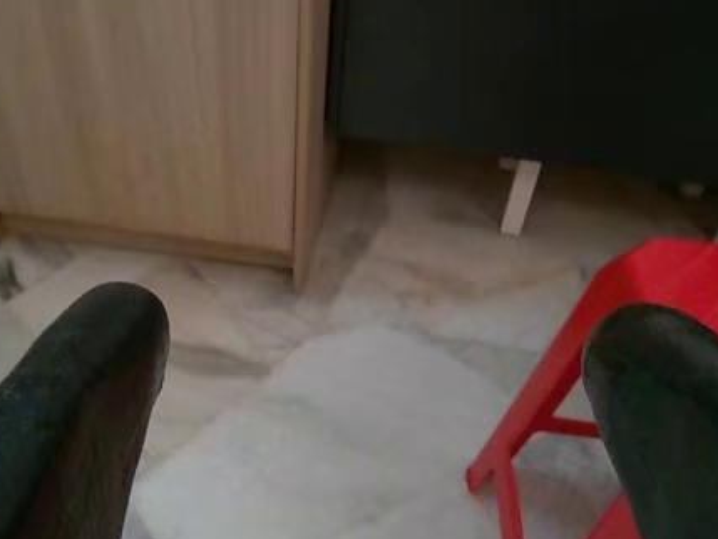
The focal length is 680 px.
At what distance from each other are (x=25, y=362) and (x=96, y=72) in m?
0.960

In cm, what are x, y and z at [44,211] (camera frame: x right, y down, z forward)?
(-52.4, -9.6, 110.1)

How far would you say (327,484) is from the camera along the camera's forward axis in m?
0.884

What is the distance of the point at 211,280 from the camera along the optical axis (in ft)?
3.797

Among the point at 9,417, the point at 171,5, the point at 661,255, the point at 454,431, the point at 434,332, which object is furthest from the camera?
the point at 434,332

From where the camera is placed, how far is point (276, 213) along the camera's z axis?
104.8cm

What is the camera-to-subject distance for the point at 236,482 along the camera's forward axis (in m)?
0.873

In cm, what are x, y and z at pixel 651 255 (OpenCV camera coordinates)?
(25.5, -1.2, 59.9)

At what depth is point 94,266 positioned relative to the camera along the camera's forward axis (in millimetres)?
1155

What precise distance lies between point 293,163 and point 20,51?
40.6 centimetres

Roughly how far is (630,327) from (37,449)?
0.078m

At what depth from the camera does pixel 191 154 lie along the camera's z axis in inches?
39.26

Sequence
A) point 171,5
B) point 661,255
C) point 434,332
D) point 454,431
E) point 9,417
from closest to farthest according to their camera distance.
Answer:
1. point 9,417
2. point 661,255
3. point 171,5
4. point 454,431
5. point 434,332

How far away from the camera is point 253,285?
1.160 m

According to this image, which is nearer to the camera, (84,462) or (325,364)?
(84,462)

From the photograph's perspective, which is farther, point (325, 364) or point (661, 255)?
point (325, 364)

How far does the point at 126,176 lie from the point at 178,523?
0.527m

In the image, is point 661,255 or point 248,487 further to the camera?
point 248,487

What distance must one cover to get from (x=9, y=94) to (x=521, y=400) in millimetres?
827

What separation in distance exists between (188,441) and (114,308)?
877 millimetres

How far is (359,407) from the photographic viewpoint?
0.984 metres

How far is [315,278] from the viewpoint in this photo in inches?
46.78

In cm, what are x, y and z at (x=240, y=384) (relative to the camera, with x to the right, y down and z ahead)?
(-17.8, 17.3, 99.5)
